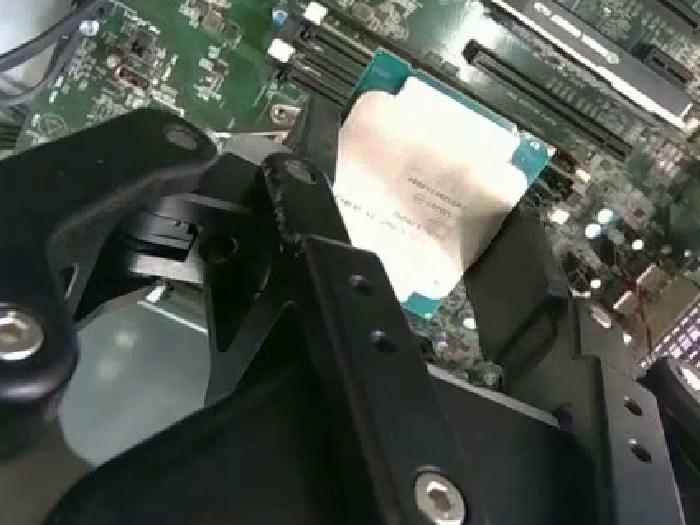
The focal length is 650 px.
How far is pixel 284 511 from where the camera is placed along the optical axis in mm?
65

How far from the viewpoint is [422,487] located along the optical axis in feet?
0.21

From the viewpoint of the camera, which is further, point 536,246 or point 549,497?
point 536,246

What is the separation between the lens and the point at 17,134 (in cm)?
30.9

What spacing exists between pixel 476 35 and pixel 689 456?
0.22m

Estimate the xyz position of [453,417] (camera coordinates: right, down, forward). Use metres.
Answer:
(0.013, 0.020, 0.084)

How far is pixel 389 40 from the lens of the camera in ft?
0.91

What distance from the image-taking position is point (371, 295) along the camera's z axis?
0.284 ft

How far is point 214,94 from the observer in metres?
0.29

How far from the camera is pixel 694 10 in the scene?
26.5cm

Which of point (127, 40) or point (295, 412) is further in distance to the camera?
point (127, 40)

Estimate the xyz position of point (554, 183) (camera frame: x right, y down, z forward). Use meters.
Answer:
(0.096, -0.037, 0.302)

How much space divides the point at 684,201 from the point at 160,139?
0.29 meters

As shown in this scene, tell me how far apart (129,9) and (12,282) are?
0.776 ft

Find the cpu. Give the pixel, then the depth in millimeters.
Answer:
(434,211), 144 millimeters

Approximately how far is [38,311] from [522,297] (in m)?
0.09

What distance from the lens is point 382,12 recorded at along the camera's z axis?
27.1 centimetres

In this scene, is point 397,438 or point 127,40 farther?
point 127,40
